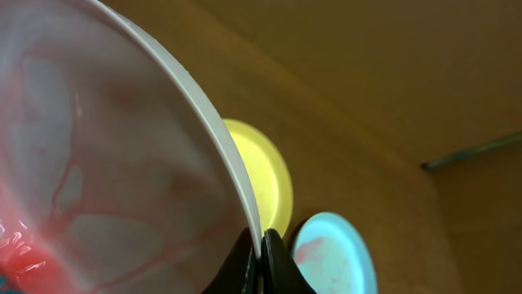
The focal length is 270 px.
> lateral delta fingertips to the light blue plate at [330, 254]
right: 11.3 centimeters
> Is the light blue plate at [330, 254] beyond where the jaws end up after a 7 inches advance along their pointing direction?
yes
